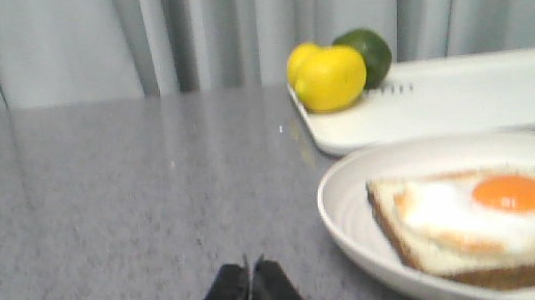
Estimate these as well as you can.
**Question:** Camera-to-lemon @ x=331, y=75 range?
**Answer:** 19.7 inches

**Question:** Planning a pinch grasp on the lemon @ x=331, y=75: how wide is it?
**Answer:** 2.9 inches

